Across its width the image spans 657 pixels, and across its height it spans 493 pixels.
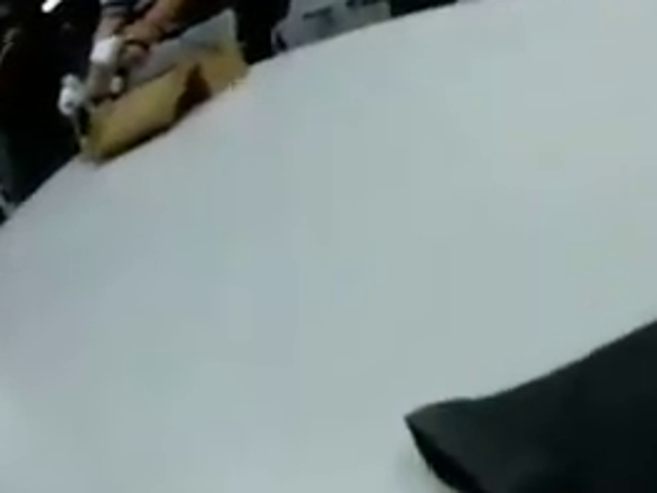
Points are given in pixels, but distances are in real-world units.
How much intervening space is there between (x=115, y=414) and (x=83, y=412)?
0.044 meters

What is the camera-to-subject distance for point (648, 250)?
204mm

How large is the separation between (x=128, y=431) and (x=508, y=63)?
0.477 metres

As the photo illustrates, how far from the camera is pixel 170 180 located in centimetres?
65.9

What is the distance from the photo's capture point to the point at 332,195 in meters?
0.389

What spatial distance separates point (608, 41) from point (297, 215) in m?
0.376

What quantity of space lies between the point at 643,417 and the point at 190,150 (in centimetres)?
71.2

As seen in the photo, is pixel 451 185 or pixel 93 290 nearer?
pixel 451 185

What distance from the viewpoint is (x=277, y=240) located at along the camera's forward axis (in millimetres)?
368

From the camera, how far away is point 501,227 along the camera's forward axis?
10.50 inches

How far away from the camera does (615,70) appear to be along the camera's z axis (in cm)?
39.8

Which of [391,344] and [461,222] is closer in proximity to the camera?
[391,344]

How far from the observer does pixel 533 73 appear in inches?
18.07

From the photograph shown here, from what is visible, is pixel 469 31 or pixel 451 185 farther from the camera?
pixel 469 31

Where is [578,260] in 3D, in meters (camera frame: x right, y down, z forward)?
(0.112, 0.005, 0.219)

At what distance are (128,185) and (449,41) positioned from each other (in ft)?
1.675

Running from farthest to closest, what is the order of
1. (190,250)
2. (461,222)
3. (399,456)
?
(190,250)
(461,222)
(399,456)

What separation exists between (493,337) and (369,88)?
0.470 meters

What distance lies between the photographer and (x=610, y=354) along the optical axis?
0.539 ft

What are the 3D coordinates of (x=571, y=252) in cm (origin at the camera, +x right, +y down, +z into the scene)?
(11.1, 0.2, 22.5)

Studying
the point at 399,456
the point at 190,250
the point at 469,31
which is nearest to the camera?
the point at 399,456

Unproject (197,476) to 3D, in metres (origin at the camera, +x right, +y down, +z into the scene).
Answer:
(-0.065, 0.097, 0.218)

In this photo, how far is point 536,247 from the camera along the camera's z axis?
240 mm
